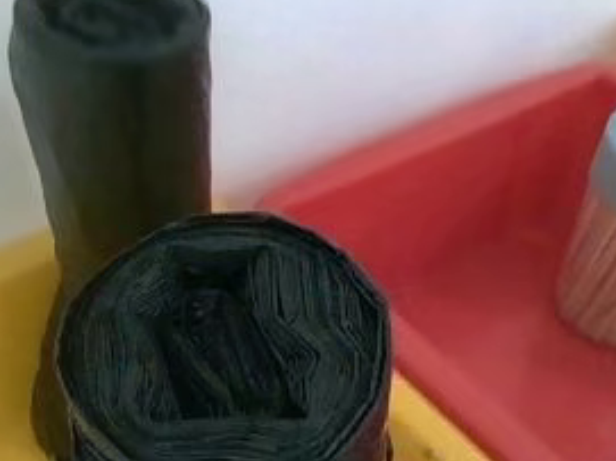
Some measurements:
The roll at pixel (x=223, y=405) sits 112 mm from the camera.
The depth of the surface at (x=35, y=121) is 219 mm.
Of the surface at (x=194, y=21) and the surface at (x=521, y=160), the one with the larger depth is the surface at (x=521, y=160).
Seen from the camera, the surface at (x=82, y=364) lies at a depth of 111 mm.
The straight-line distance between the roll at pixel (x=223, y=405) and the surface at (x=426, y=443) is 114 mm.
